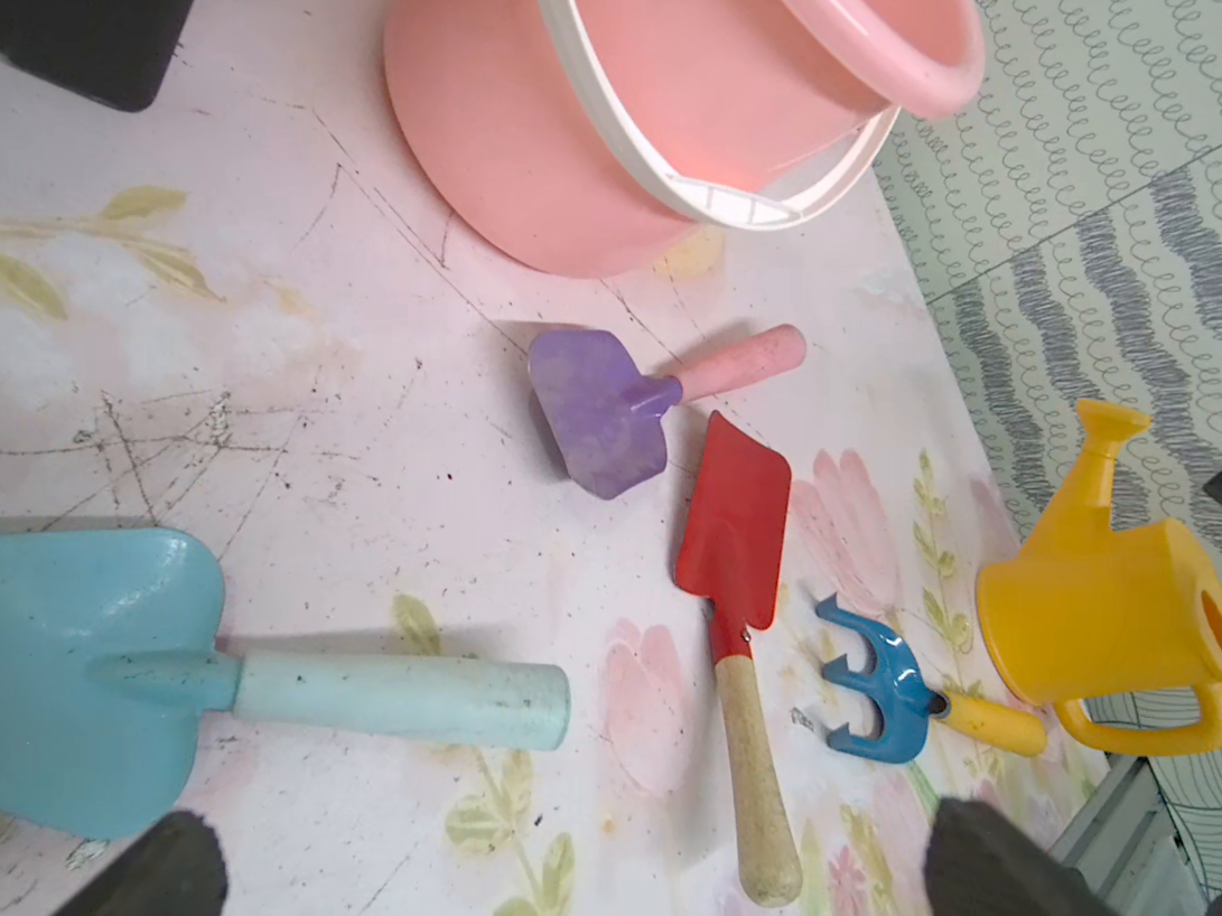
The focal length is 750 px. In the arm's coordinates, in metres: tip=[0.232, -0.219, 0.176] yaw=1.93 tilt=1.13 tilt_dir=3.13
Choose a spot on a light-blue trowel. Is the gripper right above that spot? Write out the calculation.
Light-blue trowel: pixel (3, 665)
Where the gripper would land: (225, 879)
Gap right in the picture ≈ -0.065 m
Gap up in the picture ≈ 0.041 m
Picture right, in the arm's axes = (cos(yaw), sin(yaw)) = (cos(1.93), sin(1.93)) = (-0.352, 0.936)
Picture up, in the arm's axes = (-sin(yaw), cos(yaw)) = (-0.936, -0.352)
Move = gap right × picture right + gap up × picture up = -0.065 × (-0.352, 0.936) + 0.041 × (-0.936, -0.352) = (-0.015, -0.075) m
Target = tip + move = (0.232, -0.219) + (-0.015, -0.075) = (0.217, -0.294) m
Distance to move = √((-0.015)² + (-0.075)²) = 0.076 m
Lined up (within 0.02 m)? 0.076 ≥ 0.02, so no
